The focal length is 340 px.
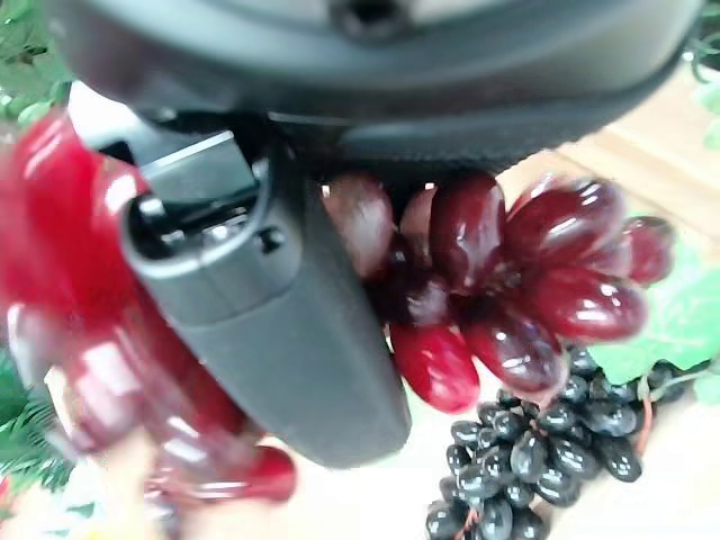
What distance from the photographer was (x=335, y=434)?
0.085 meters

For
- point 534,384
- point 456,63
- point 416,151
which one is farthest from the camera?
point 534,384

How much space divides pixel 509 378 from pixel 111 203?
0.334 ft

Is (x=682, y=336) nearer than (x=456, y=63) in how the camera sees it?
No

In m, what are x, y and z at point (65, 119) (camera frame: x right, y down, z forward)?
(-0.063, -0.034, 0.072)

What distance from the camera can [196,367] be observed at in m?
0.078

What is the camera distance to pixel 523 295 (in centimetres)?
9.1

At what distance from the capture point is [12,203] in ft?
0.223

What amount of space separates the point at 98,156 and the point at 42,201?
0.014 meters

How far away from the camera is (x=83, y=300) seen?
7.5 cm

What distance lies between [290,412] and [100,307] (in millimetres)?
48

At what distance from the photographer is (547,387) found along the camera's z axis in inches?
3.43

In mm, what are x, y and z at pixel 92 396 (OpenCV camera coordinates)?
(-59, 26, 75)

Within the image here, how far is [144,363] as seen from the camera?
76 mm

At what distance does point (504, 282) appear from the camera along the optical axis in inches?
3.68

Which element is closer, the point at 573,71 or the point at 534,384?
the point at 573,71

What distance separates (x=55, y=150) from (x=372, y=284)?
7.7cm

